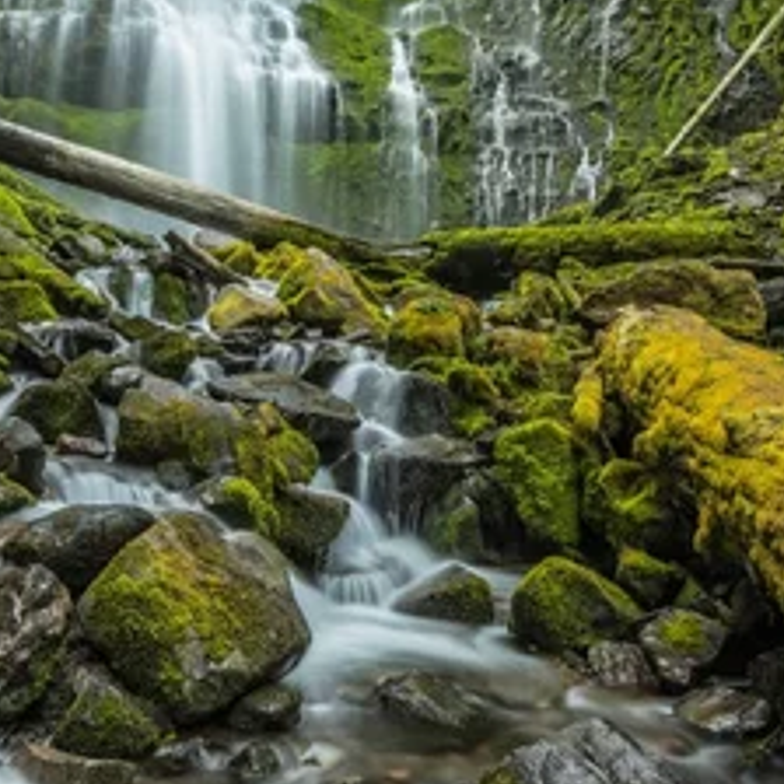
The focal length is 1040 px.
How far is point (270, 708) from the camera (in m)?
4.066
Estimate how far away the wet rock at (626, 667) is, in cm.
455.1
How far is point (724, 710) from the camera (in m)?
4.105
